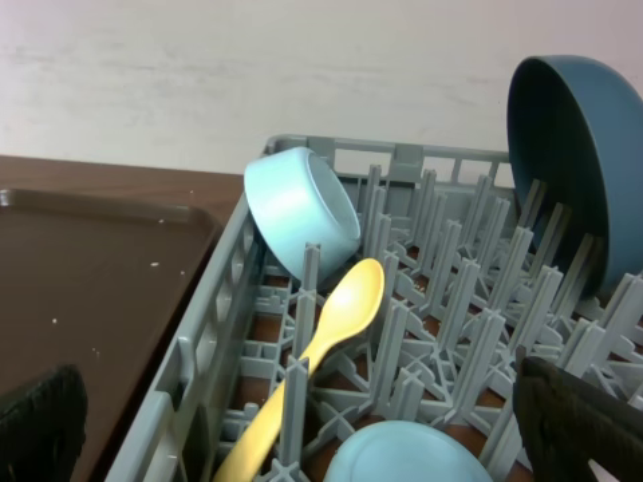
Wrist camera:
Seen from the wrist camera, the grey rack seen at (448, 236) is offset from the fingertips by 121 mm right.
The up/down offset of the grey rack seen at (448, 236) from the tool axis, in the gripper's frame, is 68 mm down.
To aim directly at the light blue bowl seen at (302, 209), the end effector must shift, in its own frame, down.
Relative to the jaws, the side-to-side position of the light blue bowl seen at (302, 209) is 7 mm right.
